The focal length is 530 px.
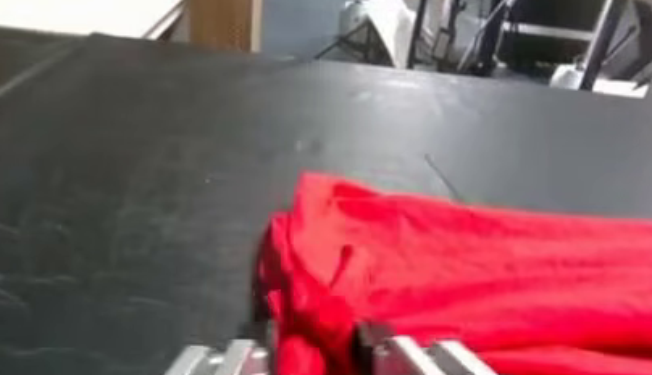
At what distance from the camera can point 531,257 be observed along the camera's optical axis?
0.28 metres

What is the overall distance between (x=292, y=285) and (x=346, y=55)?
332.9 centimetres

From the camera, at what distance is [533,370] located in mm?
232

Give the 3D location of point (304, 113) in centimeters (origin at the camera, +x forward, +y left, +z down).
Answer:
(44.8, 1.9, -6.1)

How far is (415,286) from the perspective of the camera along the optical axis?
0.26m

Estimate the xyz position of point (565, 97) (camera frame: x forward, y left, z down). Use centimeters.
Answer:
(58.4, -25.4, -9.5)

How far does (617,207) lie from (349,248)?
0.727ft

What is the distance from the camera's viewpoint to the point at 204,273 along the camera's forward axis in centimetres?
25.0

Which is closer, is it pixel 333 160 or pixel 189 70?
pixel 333 160

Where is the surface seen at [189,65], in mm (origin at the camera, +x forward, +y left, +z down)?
(517, 134, -119)

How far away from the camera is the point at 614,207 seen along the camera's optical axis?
380 mm

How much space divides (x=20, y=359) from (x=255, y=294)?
101mm

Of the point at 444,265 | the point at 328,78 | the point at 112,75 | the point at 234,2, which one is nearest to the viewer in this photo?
the point at 444,265

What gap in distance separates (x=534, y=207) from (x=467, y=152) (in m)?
0.08

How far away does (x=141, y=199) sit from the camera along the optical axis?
0.30 m

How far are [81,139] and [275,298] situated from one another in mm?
197

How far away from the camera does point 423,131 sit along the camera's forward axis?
0.45 metres

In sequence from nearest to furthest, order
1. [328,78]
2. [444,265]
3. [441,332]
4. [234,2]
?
1. [441,332]
2. [444,265]
3. [328,78]
4. [234,2]

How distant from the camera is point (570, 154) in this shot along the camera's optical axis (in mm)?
453

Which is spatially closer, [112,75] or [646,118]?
[112,75]

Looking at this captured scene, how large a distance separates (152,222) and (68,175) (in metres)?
0.07

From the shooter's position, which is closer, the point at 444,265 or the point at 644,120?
the point at 444,265

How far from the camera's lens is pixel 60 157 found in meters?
0.33
